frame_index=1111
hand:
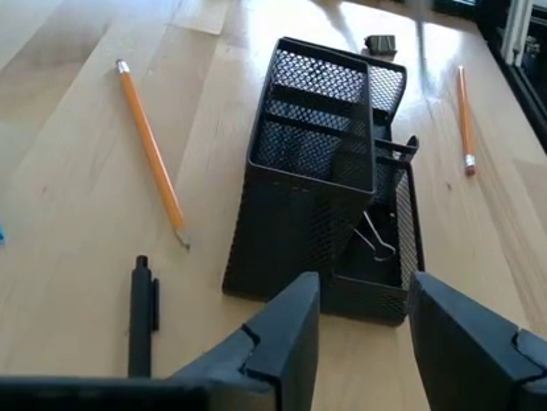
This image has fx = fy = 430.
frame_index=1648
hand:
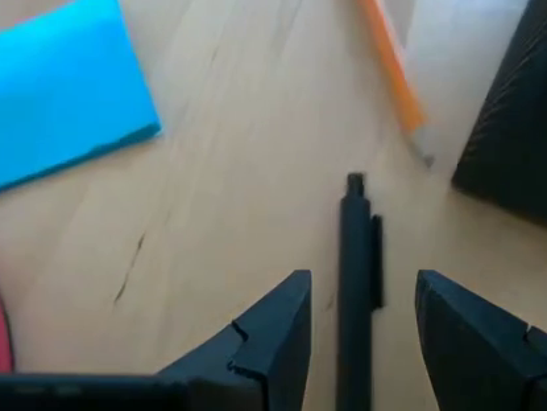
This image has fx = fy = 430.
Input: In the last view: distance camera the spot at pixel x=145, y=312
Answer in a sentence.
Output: The depth is 132mm.
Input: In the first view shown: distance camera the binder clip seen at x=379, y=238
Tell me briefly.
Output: Maybe 276mm.
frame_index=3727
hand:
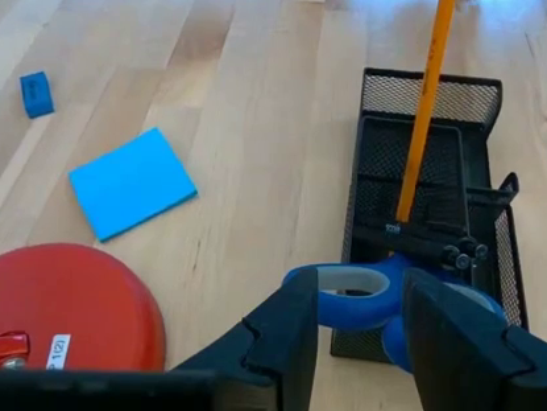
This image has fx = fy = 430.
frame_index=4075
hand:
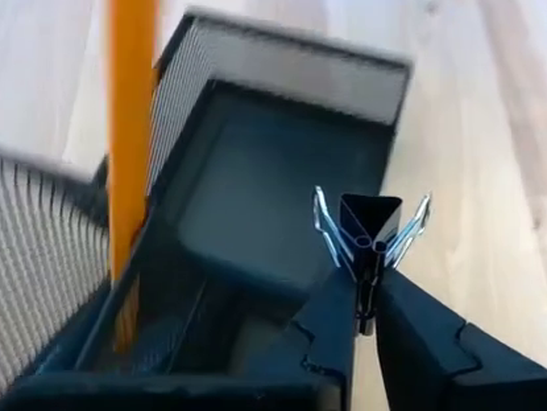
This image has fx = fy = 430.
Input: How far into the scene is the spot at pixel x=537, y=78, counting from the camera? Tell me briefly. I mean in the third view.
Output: 383mm, roughly.
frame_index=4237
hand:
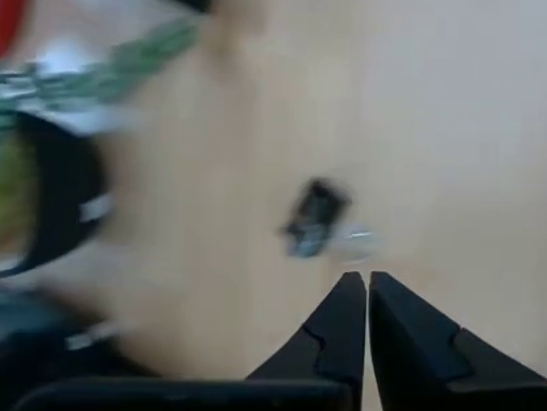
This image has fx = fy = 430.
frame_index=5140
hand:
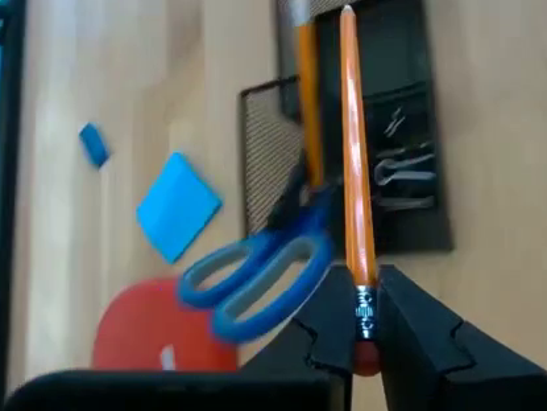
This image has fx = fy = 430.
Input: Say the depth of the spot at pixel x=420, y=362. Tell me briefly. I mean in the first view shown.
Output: 87mm.
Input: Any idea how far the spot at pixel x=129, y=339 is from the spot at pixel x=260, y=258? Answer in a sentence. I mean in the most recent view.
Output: They're about 222mm apart.
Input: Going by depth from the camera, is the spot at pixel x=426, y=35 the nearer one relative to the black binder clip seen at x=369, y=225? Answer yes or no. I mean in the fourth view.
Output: no
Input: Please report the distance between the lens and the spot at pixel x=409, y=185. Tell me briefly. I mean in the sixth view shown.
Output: Roughly 277mm.
